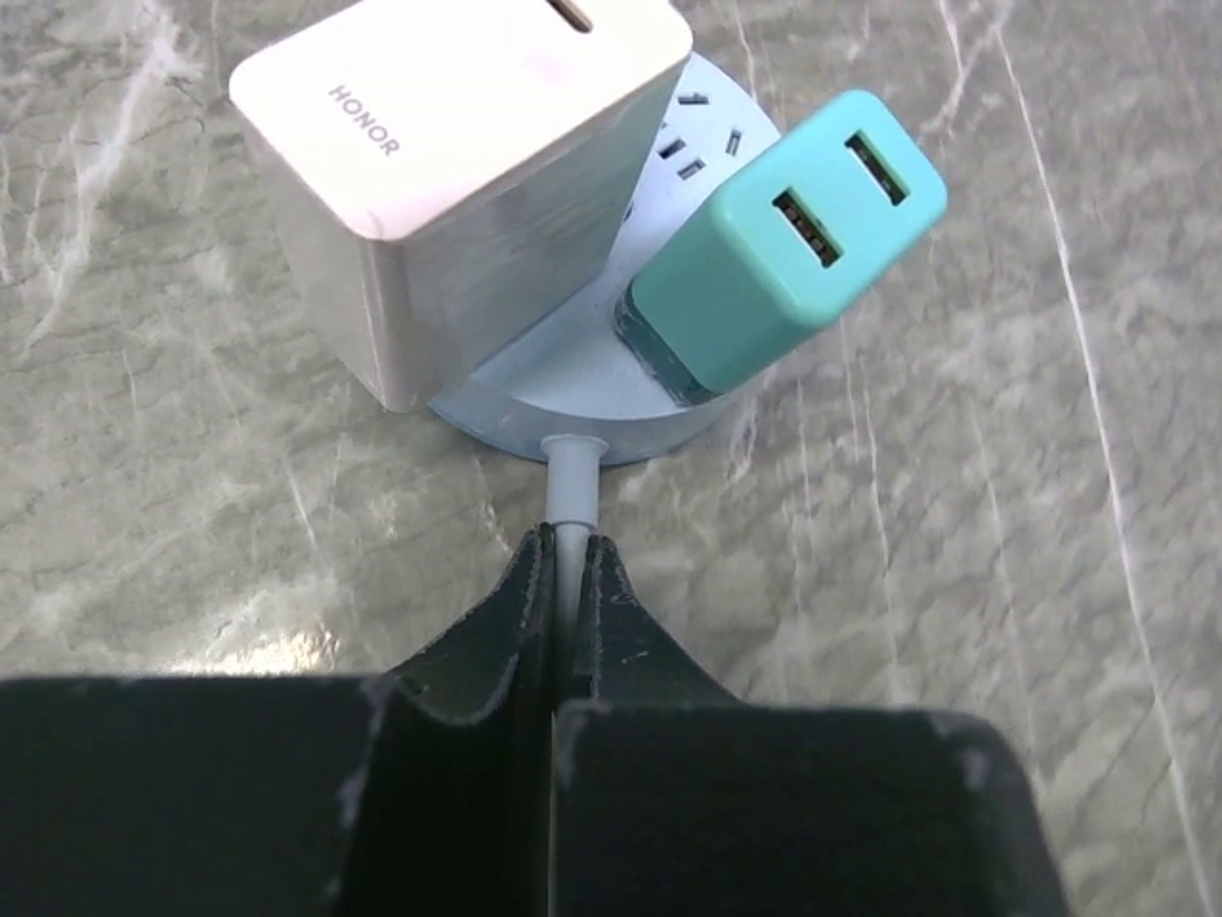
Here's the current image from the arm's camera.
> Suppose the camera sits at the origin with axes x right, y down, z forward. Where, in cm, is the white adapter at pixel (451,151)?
[-1.8, -3.6, 8.6]
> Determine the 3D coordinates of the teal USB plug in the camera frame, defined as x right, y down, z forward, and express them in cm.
[2.9, -3.5, 10.9]
